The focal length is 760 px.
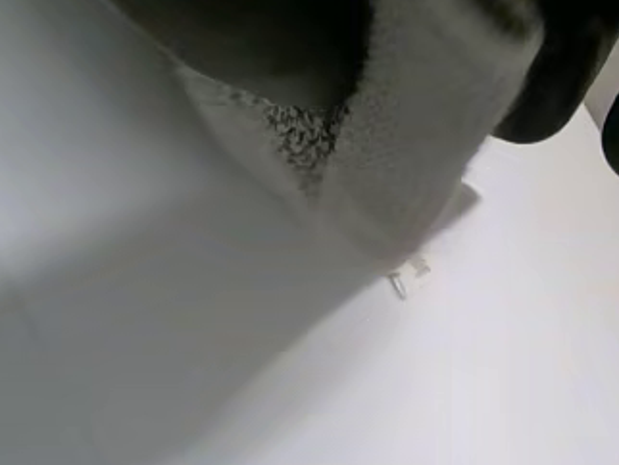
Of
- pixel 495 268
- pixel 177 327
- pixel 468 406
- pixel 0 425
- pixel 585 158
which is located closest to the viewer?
pixel 0 425

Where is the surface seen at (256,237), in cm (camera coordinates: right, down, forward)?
(-2.1, 0.2, 32.8)

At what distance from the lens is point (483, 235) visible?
1.465 feet

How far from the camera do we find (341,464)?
1.017 ft

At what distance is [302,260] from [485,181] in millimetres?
182

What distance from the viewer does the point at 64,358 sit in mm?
255

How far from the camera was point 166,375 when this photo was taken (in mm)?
276

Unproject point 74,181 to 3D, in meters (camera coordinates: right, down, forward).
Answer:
(-0.082, -0.019, 0.284)

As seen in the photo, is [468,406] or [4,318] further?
[468,406]

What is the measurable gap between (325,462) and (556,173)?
13.19 inches

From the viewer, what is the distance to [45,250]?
0.27 m

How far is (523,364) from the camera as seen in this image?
421 millimetres

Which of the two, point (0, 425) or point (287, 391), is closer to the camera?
point (0, 425)

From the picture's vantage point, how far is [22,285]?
256mm

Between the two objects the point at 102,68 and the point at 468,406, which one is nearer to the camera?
the point at 102,68

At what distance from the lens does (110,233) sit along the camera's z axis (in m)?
0.28

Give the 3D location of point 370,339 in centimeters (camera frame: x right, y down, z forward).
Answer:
(2.9, 4.8, 34.8)

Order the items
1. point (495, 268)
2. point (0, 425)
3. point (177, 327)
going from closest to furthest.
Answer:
1. point (0, 425)
2. point (177, 327)
3. point (495, 268)

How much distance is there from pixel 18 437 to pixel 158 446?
0.04m

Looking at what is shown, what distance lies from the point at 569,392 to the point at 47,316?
0.31 meters

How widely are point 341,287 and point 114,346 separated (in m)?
0.12

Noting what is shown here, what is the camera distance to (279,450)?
29.3cm

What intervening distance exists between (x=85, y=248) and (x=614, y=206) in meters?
0.47
